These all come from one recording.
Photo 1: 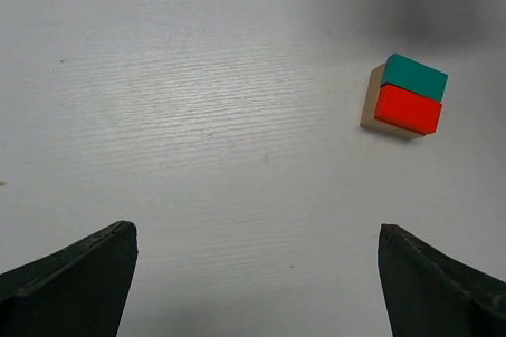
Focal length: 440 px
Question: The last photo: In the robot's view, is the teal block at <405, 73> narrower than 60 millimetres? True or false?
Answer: True

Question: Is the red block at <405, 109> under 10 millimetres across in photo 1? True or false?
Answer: False

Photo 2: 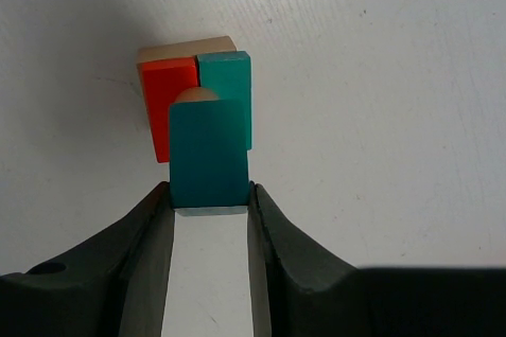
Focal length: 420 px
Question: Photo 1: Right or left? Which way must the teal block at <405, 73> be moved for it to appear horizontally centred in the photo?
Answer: Left

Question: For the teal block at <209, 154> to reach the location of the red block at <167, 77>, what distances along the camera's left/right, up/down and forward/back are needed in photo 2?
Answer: Left by 22 millimetres, up by 34 millimetres and forward by 59 millimetres

